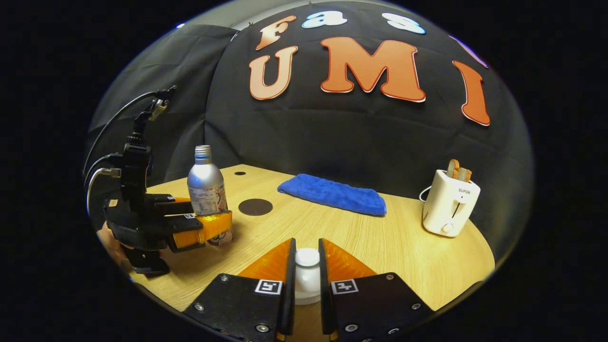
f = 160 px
<question>how far is it the plush blue cloth at [333, 193] to the round dark coaster at [255, 207]
(Unit: m) Round it. Number only.</question>
<answer>0.25</answer>
<question>How far from the camera would you say pixel [327, 288] is (m)? Round it. Number only.</question>
<answer>0.07</answer>
<question>Now determine: the round dark coaster at [255, 207] or the plush blue cloth at [333, 193], which is farther from the camera?</question>
<answer>plush blue cloth</answer>
<question>Distance from pixel [346, 87] to pixel [327, 288] (m)? Round it. Number only.</question>
<answer>0.59</answer>
<question>Identify the one closer to the camera: pixel [422, 133] or pixel [295, 268].</question>
<answer>pixel [295, 268]</answer>
